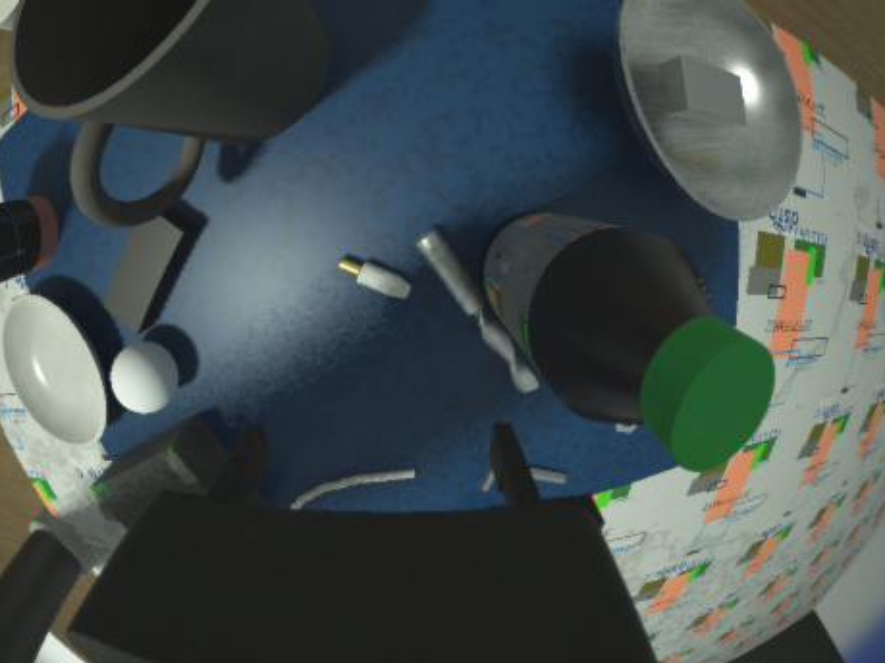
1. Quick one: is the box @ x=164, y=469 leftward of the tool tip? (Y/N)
Y.
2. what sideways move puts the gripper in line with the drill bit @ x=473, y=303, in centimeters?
3.9 cm right.
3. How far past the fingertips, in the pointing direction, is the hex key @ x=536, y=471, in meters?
Approximately 0.088 m.
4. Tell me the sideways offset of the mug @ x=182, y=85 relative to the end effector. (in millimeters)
48 mm left.
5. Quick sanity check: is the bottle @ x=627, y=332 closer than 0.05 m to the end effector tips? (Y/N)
N.
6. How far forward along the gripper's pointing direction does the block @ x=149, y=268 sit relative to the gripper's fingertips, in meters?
Approximately 0.071 m.
